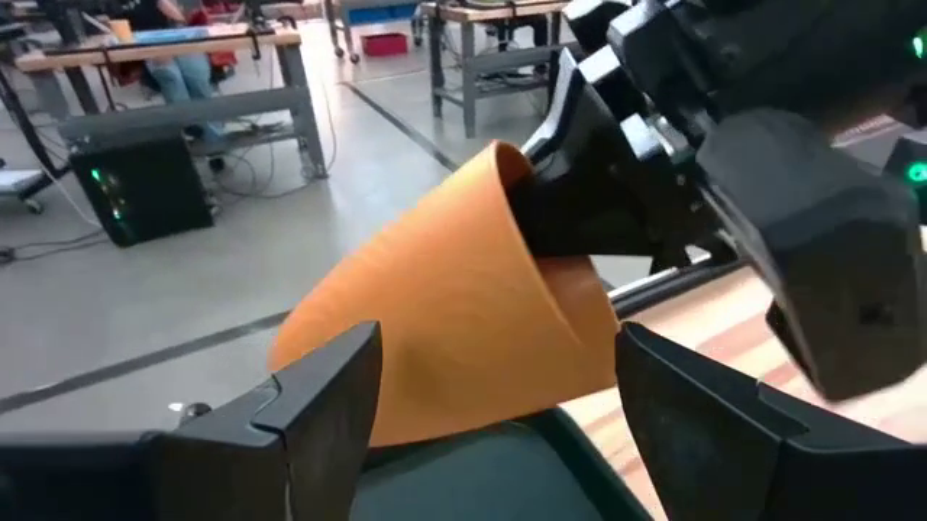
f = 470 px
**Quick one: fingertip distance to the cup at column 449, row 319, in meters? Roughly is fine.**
0.02

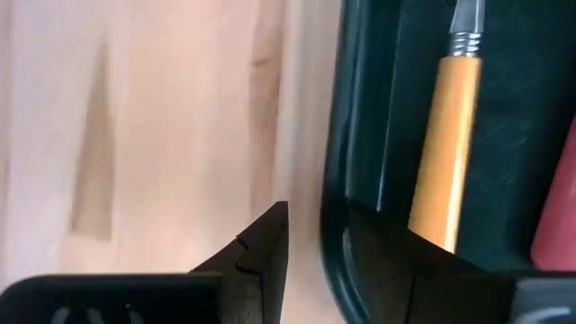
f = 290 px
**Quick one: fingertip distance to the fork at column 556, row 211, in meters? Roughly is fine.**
0.08

